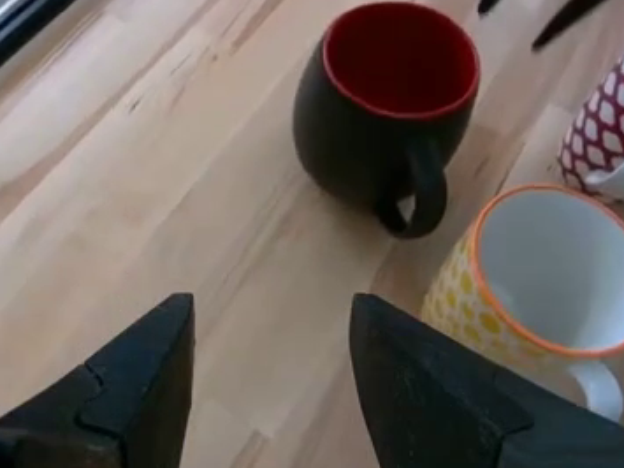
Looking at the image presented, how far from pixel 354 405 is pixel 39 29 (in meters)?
0.365

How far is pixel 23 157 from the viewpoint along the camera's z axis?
0.375m

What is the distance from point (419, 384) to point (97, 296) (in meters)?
0.303

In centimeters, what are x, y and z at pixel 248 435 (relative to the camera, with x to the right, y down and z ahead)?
(-3.7, 11.5, 32.6)

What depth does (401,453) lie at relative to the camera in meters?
0.087

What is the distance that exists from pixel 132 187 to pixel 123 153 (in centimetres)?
2.9

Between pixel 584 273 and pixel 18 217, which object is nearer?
pixel 584 273

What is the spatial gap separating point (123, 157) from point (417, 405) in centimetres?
34.9

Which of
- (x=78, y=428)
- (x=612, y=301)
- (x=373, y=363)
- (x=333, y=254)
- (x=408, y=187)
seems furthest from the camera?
(x=333, y=254)

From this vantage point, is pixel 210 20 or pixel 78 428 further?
pixel 210 20

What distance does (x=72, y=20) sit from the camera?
0.432 meters

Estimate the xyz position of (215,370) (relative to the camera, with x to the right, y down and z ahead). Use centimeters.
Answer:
(-5.8, 8.2, 33.8)

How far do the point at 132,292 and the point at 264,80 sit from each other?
0.194 metres

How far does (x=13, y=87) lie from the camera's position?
398 millimetres

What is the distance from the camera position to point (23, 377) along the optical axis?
12.46 inches

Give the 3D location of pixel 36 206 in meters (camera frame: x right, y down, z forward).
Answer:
(-0.186, -0.018, 0.362)

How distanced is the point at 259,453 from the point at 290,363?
2.15 inches

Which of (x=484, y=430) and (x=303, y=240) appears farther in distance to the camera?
(x=303, y=240)

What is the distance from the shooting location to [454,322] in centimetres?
30.9

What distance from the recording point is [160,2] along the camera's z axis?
45.4cm

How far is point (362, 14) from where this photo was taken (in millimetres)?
334

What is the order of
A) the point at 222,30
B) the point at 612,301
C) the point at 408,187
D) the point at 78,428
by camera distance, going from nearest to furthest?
the point at 78,428 → the point at 612,301 → the point at 408,187 → the point at 222,30

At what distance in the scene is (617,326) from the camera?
28.9cm
